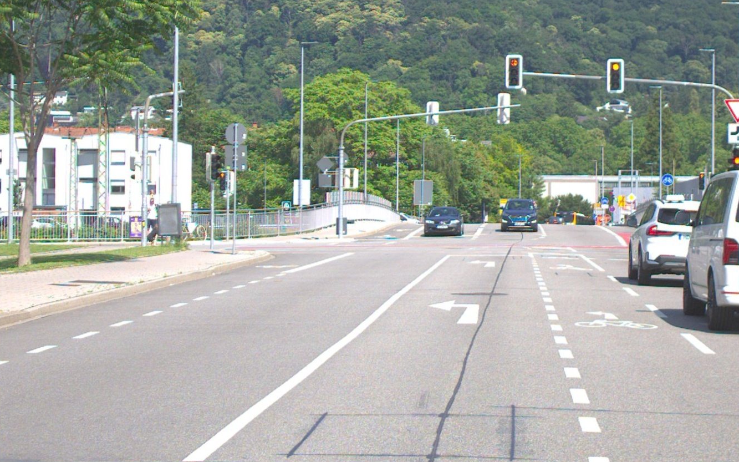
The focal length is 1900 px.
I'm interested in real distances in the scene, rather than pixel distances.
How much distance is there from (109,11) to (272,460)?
28.1 m

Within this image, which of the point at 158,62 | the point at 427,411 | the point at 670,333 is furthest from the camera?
the point at 158,62

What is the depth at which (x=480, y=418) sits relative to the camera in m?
13.0

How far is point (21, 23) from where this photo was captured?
37.4 m

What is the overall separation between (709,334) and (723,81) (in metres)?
37.4

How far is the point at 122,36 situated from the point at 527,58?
22.2 m

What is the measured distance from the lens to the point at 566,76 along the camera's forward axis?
5958 cm

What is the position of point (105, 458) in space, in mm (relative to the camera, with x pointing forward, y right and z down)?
(11113, -1549, 1327)

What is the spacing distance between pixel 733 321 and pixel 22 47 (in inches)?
851

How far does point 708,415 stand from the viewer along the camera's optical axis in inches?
535

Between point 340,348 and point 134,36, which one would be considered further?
point 134,36

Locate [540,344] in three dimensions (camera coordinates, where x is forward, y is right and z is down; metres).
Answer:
(19.97, 1.79, 1.18)

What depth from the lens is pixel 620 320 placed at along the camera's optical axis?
2429 cm

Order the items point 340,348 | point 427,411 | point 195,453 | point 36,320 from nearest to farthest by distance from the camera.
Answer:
point 195,453, point 427,411, point 340,348, point 36,320

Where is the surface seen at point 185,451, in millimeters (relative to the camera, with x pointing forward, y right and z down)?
(11409, -1104, 1316)

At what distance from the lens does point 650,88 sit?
192ft

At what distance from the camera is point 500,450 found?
1142cm

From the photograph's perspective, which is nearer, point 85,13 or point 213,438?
point 213,438

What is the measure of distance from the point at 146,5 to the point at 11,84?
3.42 m

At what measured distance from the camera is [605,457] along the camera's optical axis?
11.3 m

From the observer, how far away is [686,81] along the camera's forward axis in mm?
58809

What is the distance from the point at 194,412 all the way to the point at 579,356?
590 cm

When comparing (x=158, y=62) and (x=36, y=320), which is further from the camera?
(x=158, y=62)
